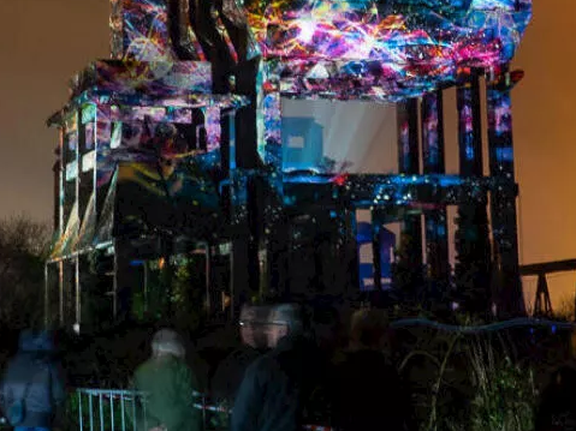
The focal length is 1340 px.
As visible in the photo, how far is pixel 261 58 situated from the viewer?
133ft

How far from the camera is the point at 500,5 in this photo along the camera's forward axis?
1681 inches

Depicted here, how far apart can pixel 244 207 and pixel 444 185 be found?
247 inches

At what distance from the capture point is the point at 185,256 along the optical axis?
4371 cm

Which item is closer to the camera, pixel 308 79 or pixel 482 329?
pixel 482 329

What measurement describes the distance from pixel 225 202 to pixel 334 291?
6713 millimetres

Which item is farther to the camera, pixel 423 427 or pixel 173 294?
pixel 173 294

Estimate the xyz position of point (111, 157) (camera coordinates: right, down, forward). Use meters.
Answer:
(-6.02, -1.97, 45.52)

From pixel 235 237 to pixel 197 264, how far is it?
14.3 ft

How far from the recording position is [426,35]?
136ft

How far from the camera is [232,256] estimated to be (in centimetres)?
4090

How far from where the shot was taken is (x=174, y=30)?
49.9m

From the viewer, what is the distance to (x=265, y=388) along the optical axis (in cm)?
825

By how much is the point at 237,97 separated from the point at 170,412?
3295cm

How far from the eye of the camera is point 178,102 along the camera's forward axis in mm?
45557

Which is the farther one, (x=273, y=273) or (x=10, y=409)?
(x=273, y=273)

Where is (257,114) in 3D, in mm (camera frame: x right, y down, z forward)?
(-922, -3094, 40970)

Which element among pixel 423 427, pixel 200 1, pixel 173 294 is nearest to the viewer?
pixel 423 427

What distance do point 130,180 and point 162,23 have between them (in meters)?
7.63

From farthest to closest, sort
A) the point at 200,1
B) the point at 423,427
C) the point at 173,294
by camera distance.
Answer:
the point at 200,1 → the point at 173,294 → the point at 423,427

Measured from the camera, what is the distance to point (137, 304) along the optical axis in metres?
41.6

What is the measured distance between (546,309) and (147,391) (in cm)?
1632

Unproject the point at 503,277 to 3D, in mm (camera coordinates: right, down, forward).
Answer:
(6405, 1841, 40490)
